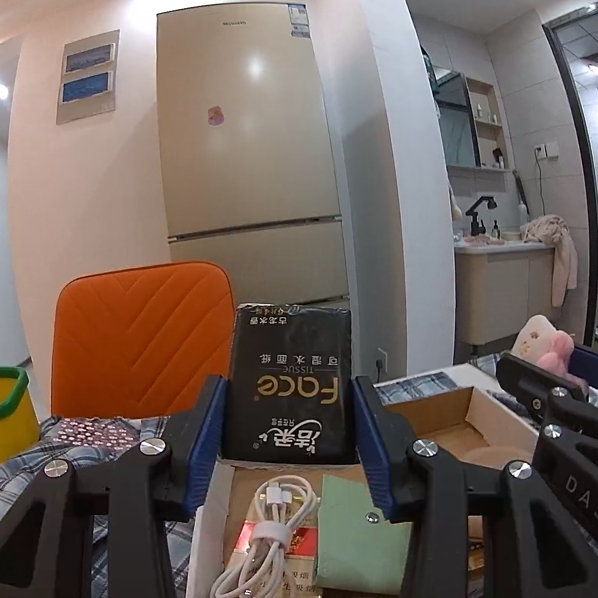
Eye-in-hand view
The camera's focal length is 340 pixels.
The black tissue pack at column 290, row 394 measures 0.043 m across.
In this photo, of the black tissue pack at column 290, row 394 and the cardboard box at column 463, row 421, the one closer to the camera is the black tissue pack.
